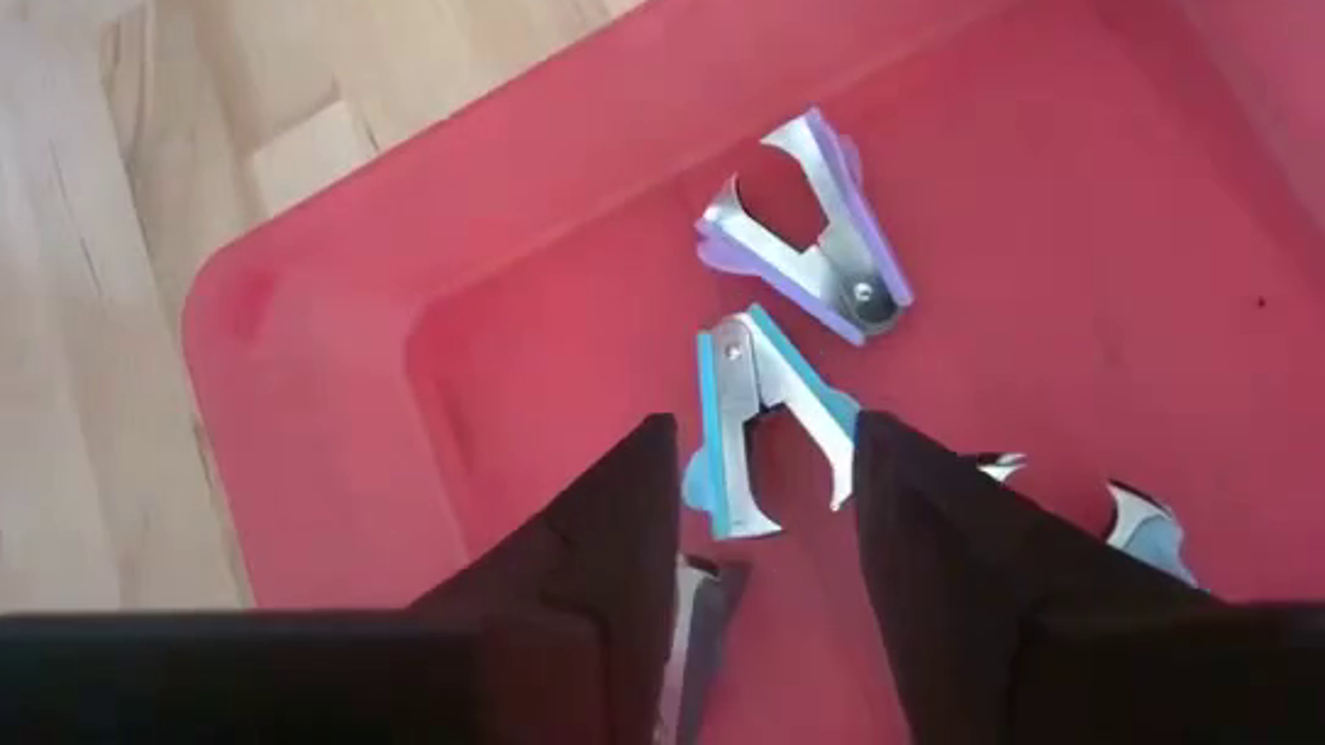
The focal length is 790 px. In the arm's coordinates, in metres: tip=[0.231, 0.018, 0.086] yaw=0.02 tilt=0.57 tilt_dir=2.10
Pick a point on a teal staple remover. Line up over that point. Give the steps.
Teal staple remover: pixel (760, 377)
Where the gripper would land: (852, 430)
Gap right in the picture ≈ -0.020 m
Gap up in the picture ≈ 0.012 m
Picture right, in the arm's axes = (cos(yaw), sin(yaw)) = (cos(0.02), sin(0.02)) = (1.000, 0.020)
Picture up, in the arm's axes = (-sin(yaw), cos(yaw)) = (-0.020, 1.000)
Move = gap right * picture right + gap up * picture up = -0.020 * (1.000, 0.020) + 0.012 * (-0.020, 1.000) = (-0.020, 0.012) m
New position = tip + move = (0.231, 0.018) + (-0.020, 0.012) = (0.211, 0.030) m
Length of the move = sqrt((-0.020)^2 + 0.012^2) = 0.023 m
Already lined up (within 0.02 m)? 0.023 >= 0.02, so no
